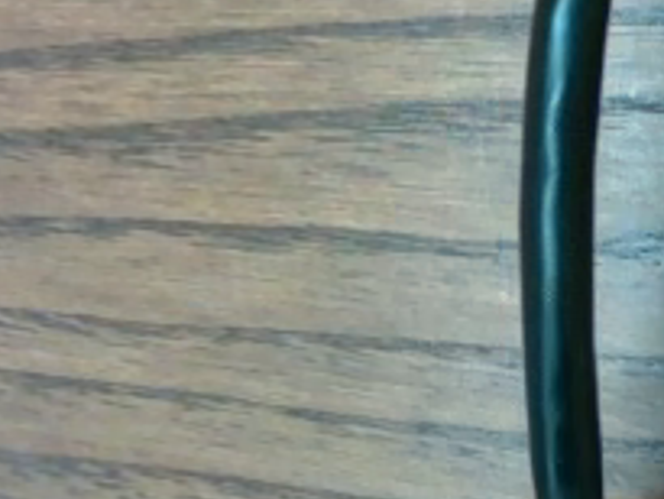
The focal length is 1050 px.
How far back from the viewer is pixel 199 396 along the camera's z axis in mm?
118

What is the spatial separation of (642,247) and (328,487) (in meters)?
0.043

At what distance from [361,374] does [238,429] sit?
0.056ft

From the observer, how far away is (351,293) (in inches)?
4.12

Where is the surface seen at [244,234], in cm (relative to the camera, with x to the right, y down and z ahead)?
(-0.8, -0.1, 11.0)

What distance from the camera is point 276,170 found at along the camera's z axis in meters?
0.107

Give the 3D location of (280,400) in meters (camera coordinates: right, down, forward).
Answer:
(-0.005, 0.015, 0.112)

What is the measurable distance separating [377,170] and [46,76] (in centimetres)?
4.1

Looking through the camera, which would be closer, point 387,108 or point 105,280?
point 387,108

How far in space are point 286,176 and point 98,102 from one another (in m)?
0.024

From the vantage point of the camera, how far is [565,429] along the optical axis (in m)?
0.077

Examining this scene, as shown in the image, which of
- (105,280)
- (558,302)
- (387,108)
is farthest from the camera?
(105,280)

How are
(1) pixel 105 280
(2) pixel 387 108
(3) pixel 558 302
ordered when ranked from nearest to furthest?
(3) pixel 558 302 → (2) pixel 387 108 → (1) pixel 105 280

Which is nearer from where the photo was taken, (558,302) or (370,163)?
(558,302)

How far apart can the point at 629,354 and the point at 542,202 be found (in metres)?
0.022

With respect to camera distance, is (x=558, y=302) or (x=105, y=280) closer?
(x=558, y=302)

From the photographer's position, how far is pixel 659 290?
0.087 meters

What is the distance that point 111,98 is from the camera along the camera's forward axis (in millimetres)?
117

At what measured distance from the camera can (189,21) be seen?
110mm

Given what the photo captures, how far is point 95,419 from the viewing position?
0.415ft

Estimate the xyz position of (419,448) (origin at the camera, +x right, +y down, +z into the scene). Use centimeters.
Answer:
(0.9, 1.9, 10.3)

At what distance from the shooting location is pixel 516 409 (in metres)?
0.097
